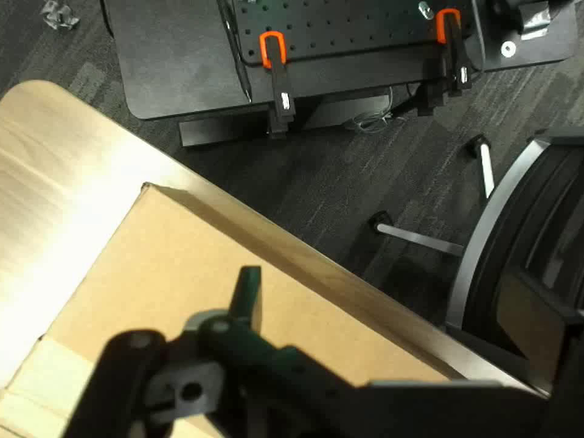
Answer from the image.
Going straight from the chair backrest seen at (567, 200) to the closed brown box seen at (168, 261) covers 0.74 m.
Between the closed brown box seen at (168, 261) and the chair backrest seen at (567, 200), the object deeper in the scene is the chair backrest.
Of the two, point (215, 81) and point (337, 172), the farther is point (337, 172).
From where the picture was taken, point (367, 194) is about 1.41 m away.
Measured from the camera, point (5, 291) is 0.59 m away.
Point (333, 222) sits 1.40 m from the camera.
